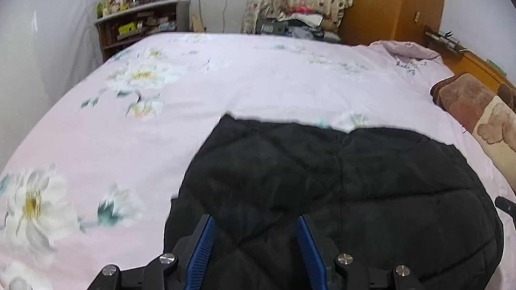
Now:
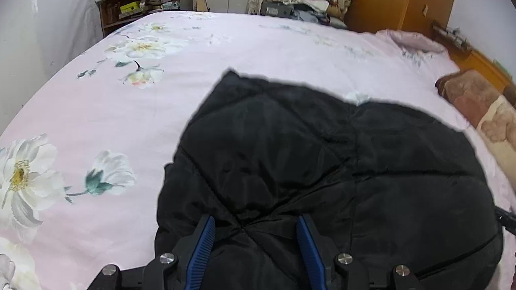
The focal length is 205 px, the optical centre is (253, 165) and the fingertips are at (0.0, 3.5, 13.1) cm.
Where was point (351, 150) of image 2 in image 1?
[336, 180]
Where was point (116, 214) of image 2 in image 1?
[128, 244]
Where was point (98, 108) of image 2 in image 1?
[103, 140]
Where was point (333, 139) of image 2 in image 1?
[320, 170]
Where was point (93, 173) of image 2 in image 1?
[104, 205]
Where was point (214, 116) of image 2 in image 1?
[213, 155]
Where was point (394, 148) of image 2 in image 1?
[378, 175]
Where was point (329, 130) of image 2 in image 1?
[316, 162]
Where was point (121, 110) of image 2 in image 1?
[126, 143]
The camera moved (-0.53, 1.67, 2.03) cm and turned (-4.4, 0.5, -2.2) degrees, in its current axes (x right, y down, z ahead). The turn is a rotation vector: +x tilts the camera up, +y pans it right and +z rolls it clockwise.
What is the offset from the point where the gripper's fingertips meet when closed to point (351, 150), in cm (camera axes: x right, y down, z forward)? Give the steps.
Same point in image 1: (336, 180)
Lens distortion: too large to triangulate
Depth by eye ≈ 13.8 cm
Right of the camera ≈ 7.2 cm
Down from the camera ≈ -1.0 cm
Offset = (right, down, depth) − fingertips = (7.2, -1.0, 13.8) − (0.0, 3.5, 13.1) = (7.2, -4.5, 0.7) cm
Between the fingers? no
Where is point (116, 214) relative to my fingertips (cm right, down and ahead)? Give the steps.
Same point in image 1: (128, 244)
Lens distortion: large, but it has little effect on this depth
Without the rotation = (128, 244) rotated by (4.4, -0.5, 2.2) degrees = (126, 222)
Shift in x = 126 − 116 = 10 px
Pixels from centre = 126 − 253 = -127 px
Depth = (focal length × move right − pixels from centre × move ahead) ÷ shift = (205 × (-0.53) − (-127) × 2.03) ÷ 10 = (-108.65 − (-257.81)) ÷ 10 = 149.16 ÷ 10 = 14.9 cm
Right of the camera ≈ -12.2 cm
Down from the camera ≈ 4.4 cm
Offset = (right, down, depth) − fingertips = (-12.2, 4.4, 14.9) − (0.0, 3.5, 13.1) = (-12.2, 0.9, 1.8) cm
Between the fingers? no
